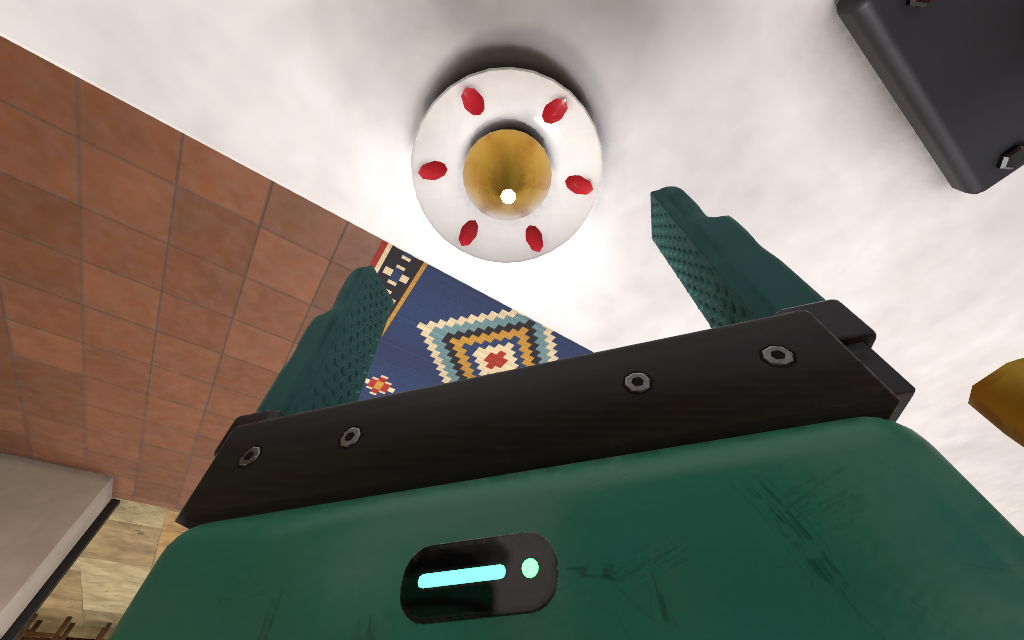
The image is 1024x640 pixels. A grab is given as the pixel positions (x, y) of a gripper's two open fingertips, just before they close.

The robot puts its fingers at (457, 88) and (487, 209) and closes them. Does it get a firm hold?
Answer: No

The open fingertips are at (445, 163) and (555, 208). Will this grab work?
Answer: Yes

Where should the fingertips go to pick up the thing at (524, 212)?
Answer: [[452, 161], [560, 187]]

